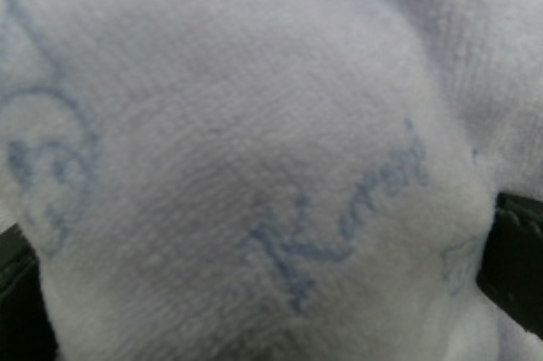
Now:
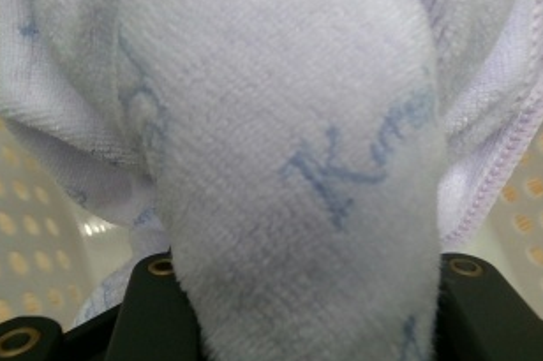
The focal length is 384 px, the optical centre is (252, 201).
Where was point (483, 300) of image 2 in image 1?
on the gripper
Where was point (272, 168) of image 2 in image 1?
moved
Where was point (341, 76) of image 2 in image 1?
moved
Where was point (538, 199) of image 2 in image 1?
out of view
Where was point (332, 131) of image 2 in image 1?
moved
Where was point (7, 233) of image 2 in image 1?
out of view
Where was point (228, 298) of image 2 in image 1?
moved
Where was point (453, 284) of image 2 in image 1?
on the gripper
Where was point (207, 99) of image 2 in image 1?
moved
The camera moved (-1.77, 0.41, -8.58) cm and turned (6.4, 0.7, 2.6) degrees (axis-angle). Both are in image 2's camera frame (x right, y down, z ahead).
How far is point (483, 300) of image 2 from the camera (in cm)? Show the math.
In image 1: it moves with the camera, so can't triangulate
Depth by eye ~ 6.8 cm
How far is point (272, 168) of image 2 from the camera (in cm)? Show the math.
In image 1: it moved, so can't triangulate
Depth by eye ~ 6.2 cm
